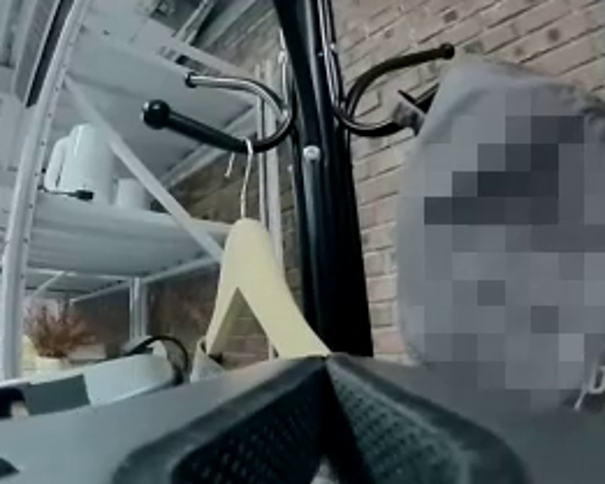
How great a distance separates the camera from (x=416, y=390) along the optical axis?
88 mm

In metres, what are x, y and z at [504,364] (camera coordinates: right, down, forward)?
(0.084, 0.054, 0.135)

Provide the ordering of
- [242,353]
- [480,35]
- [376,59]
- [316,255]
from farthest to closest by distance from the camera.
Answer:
[242,353], [376,59], [480,35], [316,255]

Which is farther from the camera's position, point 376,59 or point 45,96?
point 376,59

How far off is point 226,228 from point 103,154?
1.261 feet

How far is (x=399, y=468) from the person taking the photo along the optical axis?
3.08 inches

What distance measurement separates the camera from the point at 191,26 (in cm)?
139.8

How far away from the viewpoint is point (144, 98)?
3.218 ft

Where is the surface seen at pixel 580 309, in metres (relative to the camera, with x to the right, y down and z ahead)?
(0.116, 0.032, 0.124)

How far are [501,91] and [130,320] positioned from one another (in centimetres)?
186.8

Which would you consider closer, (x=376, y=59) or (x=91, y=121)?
(x=91, y=121)

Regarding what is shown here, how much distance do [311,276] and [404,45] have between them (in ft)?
2.55

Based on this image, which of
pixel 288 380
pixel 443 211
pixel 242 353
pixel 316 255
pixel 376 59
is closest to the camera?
pixel 288 380

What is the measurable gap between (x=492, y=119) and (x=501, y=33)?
0.70 metres

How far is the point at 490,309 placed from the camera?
14.0 cm

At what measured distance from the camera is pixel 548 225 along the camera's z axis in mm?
134

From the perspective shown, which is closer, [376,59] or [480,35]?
[480,35]

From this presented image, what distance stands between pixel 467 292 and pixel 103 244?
1.02 m

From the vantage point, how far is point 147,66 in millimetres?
835

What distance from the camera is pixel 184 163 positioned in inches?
57.16

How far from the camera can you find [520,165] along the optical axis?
5.19 inches

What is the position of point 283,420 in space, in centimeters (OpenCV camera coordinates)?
(-0.5, 4.7, 9.0)
